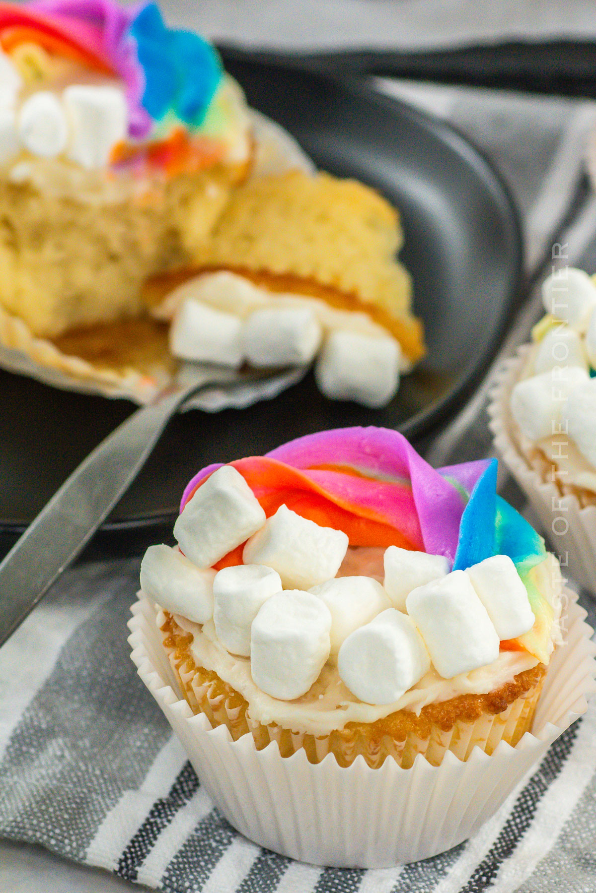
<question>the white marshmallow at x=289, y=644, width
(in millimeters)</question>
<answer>I'd put it at 12 mm.</answer>
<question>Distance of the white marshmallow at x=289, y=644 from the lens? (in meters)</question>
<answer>Somewhere near 0.215 m.</answer>
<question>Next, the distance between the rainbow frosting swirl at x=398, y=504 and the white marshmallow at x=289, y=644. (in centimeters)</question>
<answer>About 3.5 cm apart.</answer>
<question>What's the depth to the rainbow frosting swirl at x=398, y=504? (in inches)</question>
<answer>Roughly 9.4 in.</answer>
